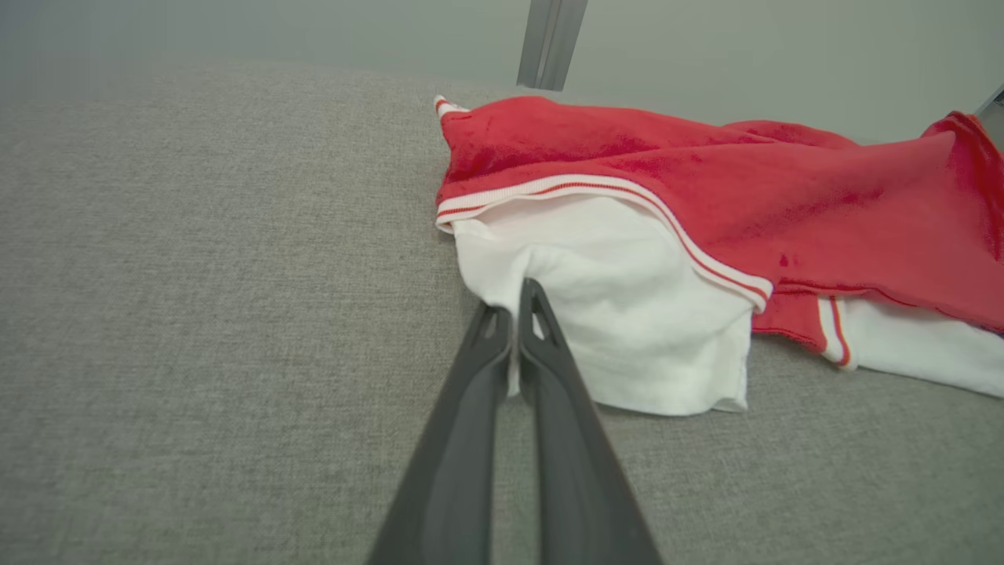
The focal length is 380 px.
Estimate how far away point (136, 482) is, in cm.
10.0
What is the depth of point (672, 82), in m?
0.64
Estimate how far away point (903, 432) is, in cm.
14.7
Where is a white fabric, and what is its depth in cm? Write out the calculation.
Location: (653, 322)
Edge pixels: (505, 204), (741, 410)
Size in the image = sqrt((741 - 505)^2 + (410 - 204)^2) = 313 px
Physical size ≈ 11.9 cm
Depth = focal length * physical size / size in the image = 380 * 11.9 / 313 = 14.4 cm
